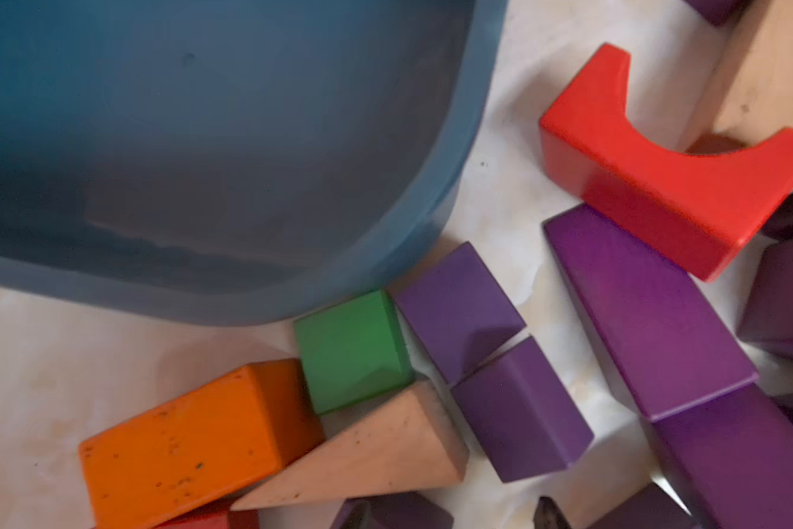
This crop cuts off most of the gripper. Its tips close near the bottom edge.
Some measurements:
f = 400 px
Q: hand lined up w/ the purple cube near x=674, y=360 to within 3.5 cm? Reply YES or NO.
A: NO
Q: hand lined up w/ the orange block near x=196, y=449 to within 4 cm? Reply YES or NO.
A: NO
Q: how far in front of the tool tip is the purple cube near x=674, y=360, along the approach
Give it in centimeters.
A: Roughly 2.3 cm ahead of the tips.
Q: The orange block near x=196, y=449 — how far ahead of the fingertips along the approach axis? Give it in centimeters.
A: Roughly 1.8 cm ahead of the tips.
